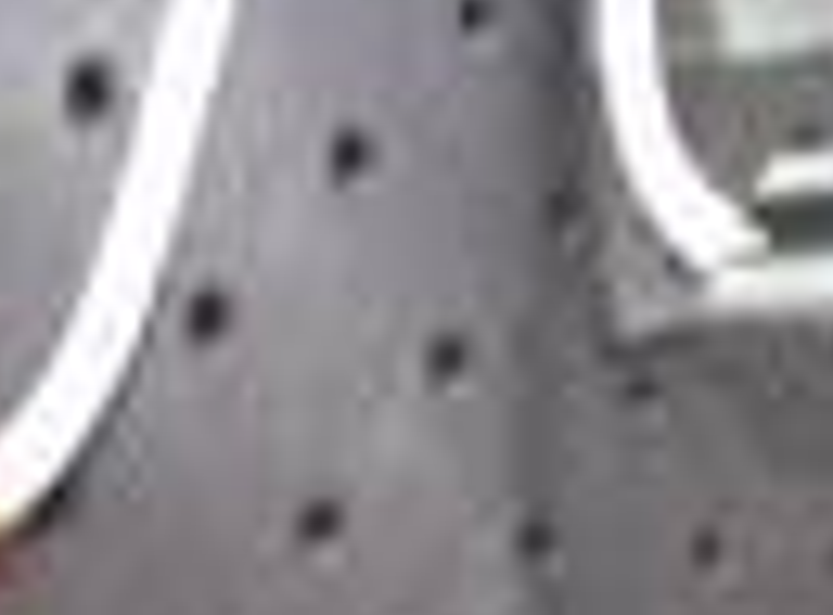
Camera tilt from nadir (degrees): 35°
